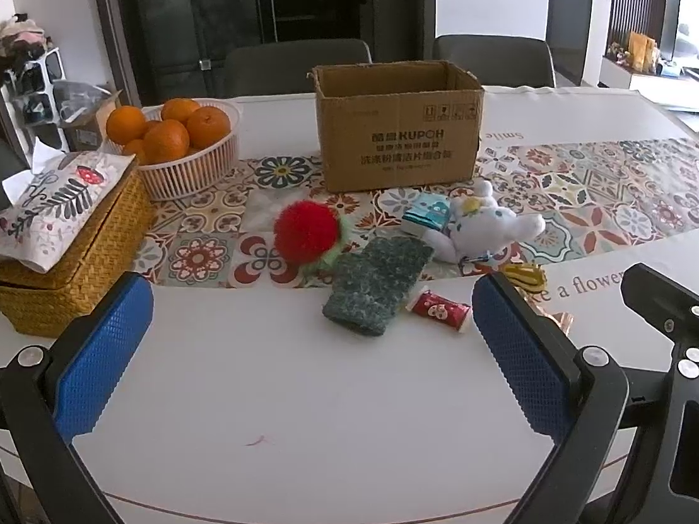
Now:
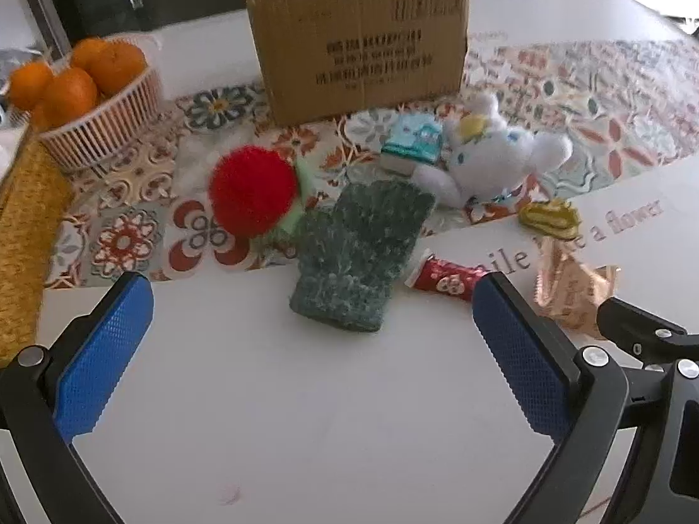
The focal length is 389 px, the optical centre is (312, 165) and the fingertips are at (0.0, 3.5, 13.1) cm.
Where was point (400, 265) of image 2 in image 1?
[404, 293]
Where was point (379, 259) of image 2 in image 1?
[390, 288]
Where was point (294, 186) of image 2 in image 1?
[337, 234]
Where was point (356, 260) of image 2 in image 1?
[374, 286]
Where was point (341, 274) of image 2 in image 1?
[362, 293]
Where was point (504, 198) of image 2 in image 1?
[488, 258]
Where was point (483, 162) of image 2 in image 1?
[474, 230]
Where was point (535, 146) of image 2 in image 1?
[515, 221]
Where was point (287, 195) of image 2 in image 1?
[331, 239]
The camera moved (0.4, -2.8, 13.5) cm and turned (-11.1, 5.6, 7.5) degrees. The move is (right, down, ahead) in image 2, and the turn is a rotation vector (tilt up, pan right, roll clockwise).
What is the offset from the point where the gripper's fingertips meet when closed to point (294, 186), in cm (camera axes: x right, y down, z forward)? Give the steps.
Same point in image 1: (337, 234)
Lens distortion: small
Corrected for the turn = (337, 234) rotated by (11.1, -5.6, -7.5) degrees = (303, 157)
Parallax in y = 157 - 186 = -29 px
Pixels from centre = 157 - 165 = -8 px
Depth = (focal length × move down - pixels from centre × move ahead) / parallax = (389 × (-2.8) - (-8) × 13.5) / (-29) = (-1089.2 - (-108)) / (-29) = -981.2 / (-29) = 33.8 cm
Right of the camera = (x - centre x) × depth / focal length = (294 - 312) × 33.8 / 389 = -1.6 cm
Down from the camera = (y - centre y) × depth / focal length = (186 - 165) × 33.8 / 389 = 1.8 cm
From the fingertips = (right, down, depth) - fingertips = (-1.6, 1.8, 33.8) - (0.0, 3.5, 13.1) = (-1.6, -1.7, 20.7) cm
Would closing now pinch that exact spot? no
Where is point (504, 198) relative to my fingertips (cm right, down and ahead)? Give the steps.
Same point in image 1: (488, 258)
Lens distortion: too large to triangulate
Depth ≈ 31.8 cm
Right of the camera ≈ 17.3 cm
Down from the camera ≈ 3.0 cm
From the fingertips = (right, down, depth) - fingertips = (17.3, 3.0, 31.8) - (0.0, 3.5, 13.1) = (17.3, -0.5, 18.7) cm
Would closing now pinch that exact spot? no
